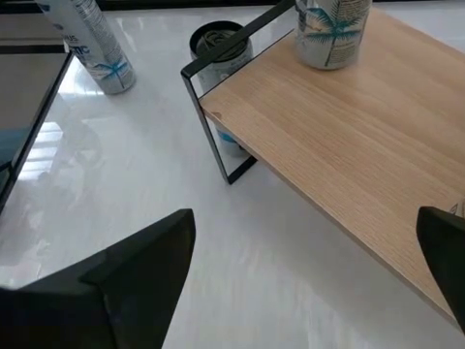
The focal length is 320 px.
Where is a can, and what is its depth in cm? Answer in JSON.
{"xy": [76, 15], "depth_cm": 35.7}
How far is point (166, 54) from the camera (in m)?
0.506
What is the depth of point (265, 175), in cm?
39.2
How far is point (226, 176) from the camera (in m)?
0.375
